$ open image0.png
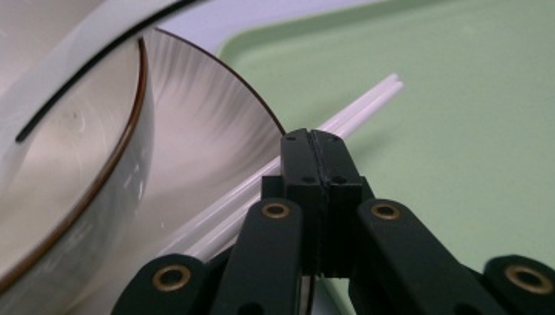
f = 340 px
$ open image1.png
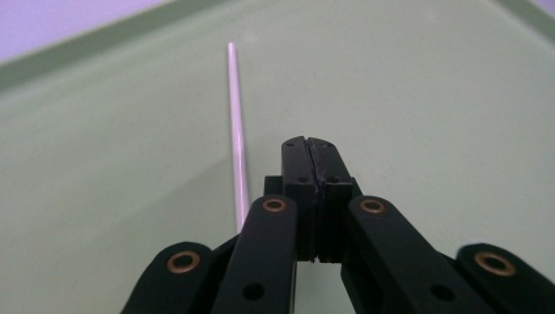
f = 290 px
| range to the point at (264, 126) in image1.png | 13.8 cm |
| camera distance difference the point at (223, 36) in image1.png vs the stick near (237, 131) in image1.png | 2.2 cm |
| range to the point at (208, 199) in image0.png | 13.1 cm |
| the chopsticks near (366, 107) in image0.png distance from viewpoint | 17.9 cm |
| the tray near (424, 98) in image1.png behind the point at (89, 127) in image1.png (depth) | 3.7 cm |
